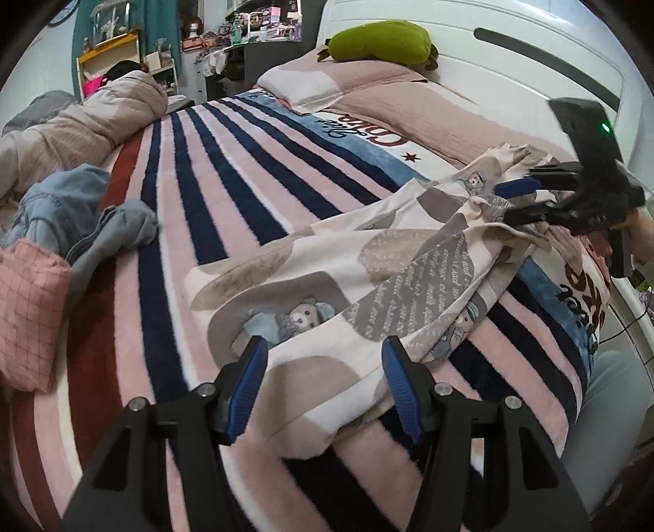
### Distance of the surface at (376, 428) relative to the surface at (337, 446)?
~28 mm.

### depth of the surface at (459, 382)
~159 mm.

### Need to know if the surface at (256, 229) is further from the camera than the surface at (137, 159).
No.

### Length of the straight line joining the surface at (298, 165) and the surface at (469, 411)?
~392 mm.

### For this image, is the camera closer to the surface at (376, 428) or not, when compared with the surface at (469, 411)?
No.

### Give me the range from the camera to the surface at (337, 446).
~132 mm.

